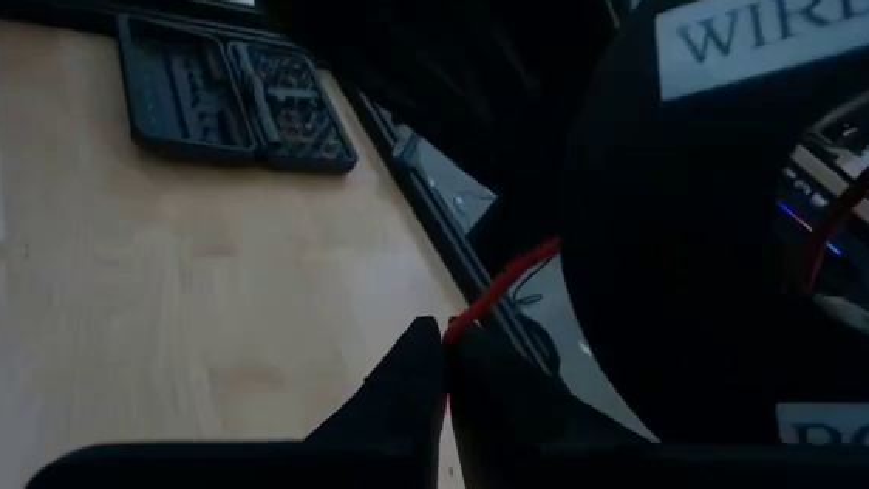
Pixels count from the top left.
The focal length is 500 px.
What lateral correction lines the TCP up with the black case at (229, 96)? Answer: Should be 15.3 cm left.
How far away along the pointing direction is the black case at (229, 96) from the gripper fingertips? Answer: Around 34.9 cm to go.
